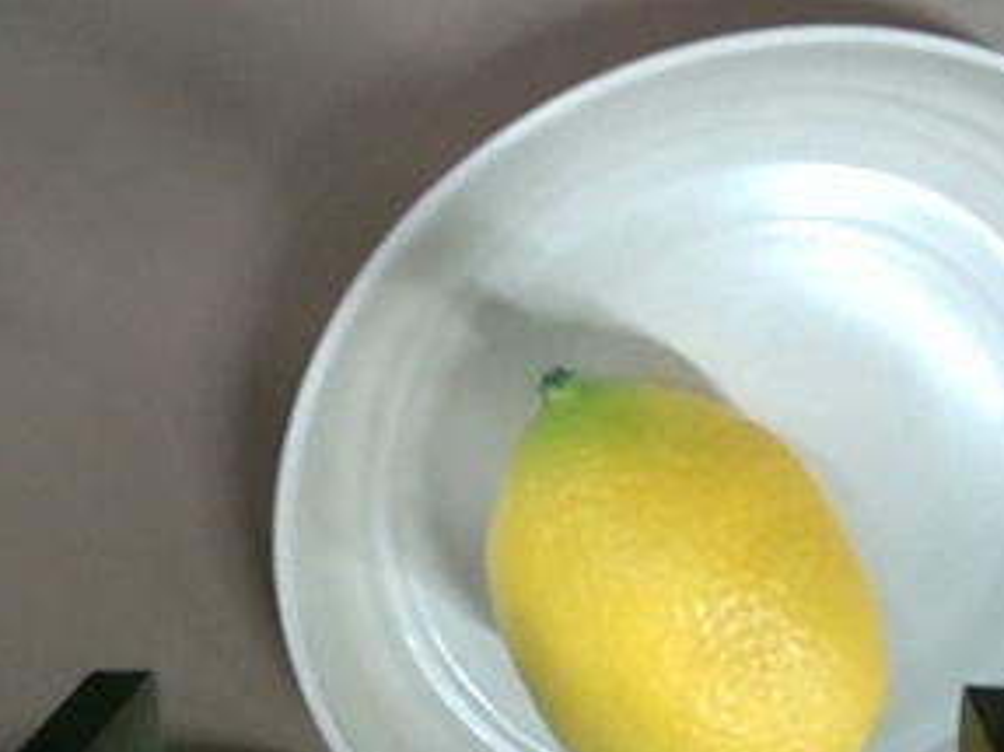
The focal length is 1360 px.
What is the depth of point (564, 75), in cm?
25.1
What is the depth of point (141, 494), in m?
0.258
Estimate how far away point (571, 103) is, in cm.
22.9
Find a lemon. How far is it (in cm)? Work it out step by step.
Pixel: (680, 599)
Opposite edges: (524, 678), (832, 513)
Span in the image = √((832 − 524)² + (678 − 513)²) = 349 px
Physical span ≈ 5.8 cm
Distance = focal length × physical span / span in the image = 1360 × 5.8 / 349 = 22.6 cm
